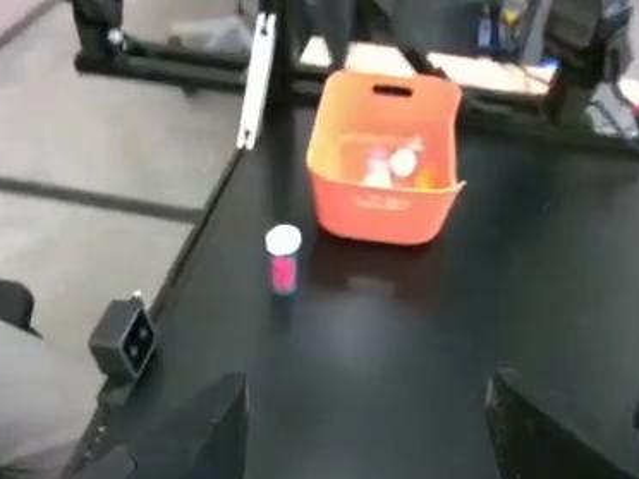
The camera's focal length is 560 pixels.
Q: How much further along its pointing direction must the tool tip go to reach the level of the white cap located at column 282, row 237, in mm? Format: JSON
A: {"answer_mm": 357}
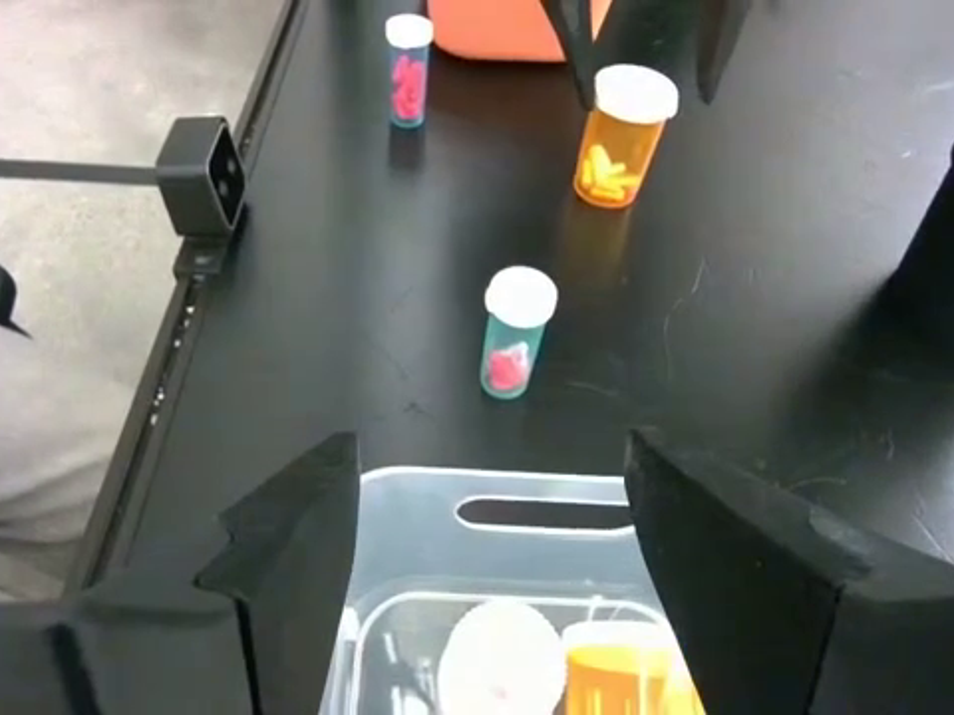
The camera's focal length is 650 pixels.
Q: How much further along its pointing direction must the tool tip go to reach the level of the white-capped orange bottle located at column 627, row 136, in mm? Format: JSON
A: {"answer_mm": 260}
